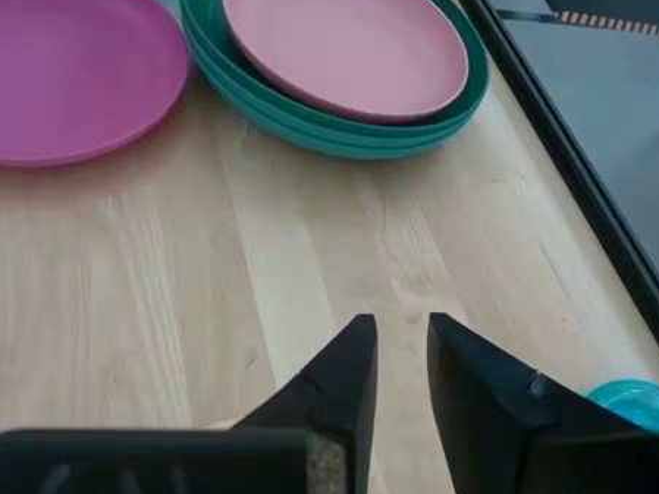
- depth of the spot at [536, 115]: 45 cm
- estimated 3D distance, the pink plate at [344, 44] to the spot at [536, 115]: 20 cm
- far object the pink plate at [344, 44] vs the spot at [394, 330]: the pink plate at [344, 44]
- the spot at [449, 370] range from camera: 9 cm
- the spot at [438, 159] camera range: 40 cm
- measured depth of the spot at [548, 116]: 44 cm
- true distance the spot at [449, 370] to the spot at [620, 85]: 269 cm
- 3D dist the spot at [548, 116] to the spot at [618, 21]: 264 cm
